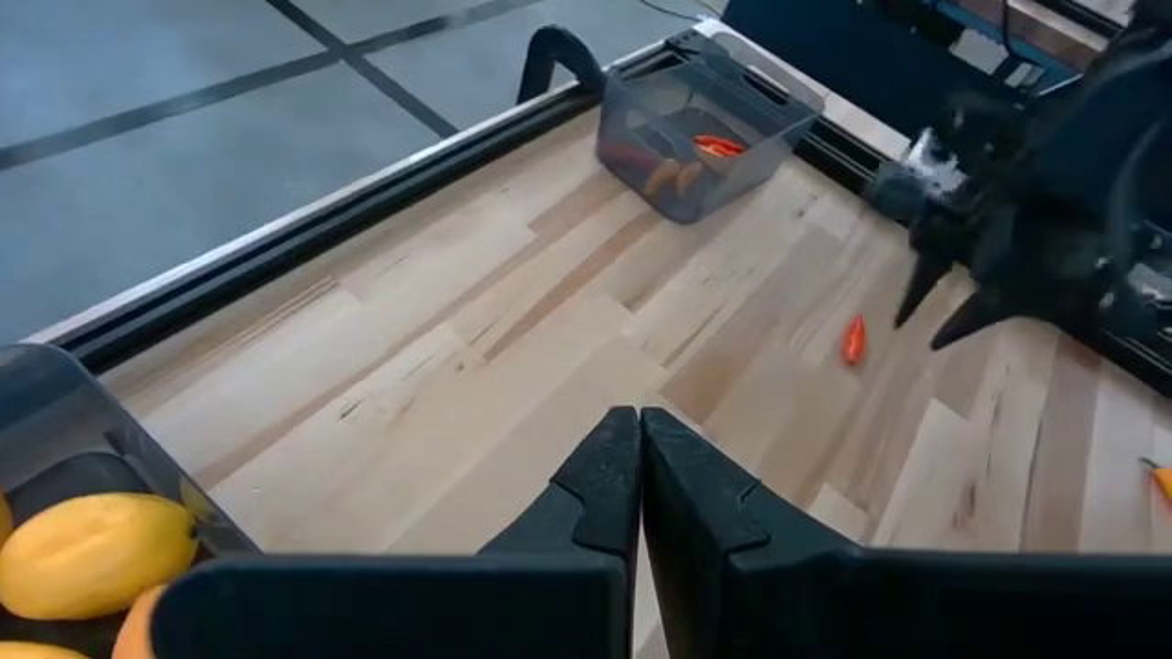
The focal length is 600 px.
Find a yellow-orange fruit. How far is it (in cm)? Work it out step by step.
Position in the image: (103, 546)
Opposite edges: (86, 496), (105, 613)
Apparent size = √((105 - 86)² + (613 - 496)²) = 119 px
Actual size ≈ 4.9 cm
Distance = focal length × actual size / apparent size = 600 × 4.9 / 119 = 24.7 cm
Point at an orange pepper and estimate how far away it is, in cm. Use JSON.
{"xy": [856, 332], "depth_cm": 50.0}
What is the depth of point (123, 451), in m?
0.30
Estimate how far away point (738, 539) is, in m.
0.06
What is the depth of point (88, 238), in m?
1.37
